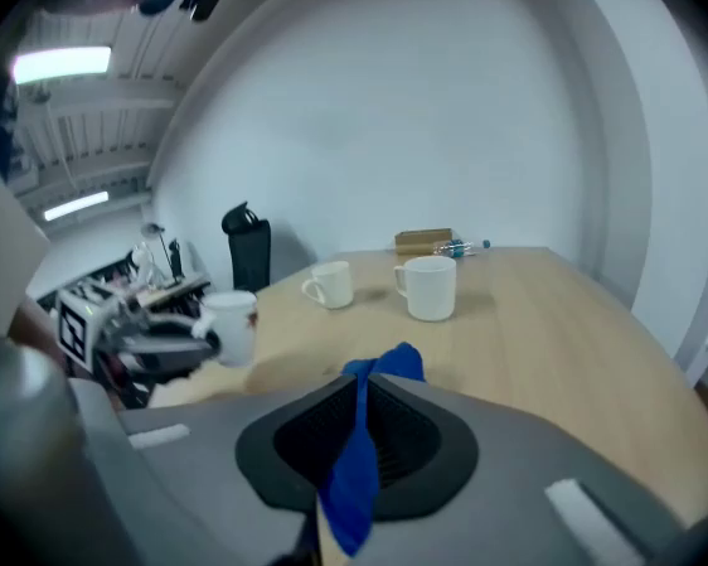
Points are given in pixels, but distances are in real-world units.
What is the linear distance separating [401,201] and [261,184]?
938 mm

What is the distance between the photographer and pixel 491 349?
8.50 inches

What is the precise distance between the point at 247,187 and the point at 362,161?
90.7cm

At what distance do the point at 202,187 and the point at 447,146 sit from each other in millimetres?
2111

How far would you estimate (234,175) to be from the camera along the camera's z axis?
1.212 metres

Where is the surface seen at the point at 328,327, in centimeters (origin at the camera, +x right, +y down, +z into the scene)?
(-5.0, 8.5, 35.9)

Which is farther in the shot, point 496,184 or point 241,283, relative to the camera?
point 241,283

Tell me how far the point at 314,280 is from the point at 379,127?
0.746 m

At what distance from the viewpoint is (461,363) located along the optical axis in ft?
0.693

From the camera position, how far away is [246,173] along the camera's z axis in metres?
1.146

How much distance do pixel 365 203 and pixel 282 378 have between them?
810 millimetres

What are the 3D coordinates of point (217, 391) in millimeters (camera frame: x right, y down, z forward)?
(-208, 162, 233)

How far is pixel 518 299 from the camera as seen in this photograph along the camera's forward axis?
30.3 centimetres

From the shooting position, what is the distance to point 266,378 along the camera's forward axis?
0.253m

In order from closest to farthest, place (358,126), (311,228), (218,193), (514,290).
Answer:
(514,290), (358,126), (311,228), (218,193)

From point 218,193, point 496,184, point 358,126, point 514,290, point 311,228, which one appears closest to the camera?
point 514,290

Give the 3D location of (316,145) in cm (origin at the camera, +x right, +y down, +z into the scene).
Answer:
(-19.8, -70.1, 84.5)

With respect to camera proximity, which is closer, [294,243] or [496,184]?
[496,184]

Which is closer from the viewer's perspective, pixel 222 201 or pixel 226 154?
pixel 226 154

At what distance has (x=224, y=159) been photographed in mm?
1197

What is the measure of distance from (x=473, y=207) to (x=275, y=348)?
2.641ft

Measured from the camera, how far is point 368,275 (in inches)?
23.26

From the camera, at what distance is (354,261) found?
0.793 metres
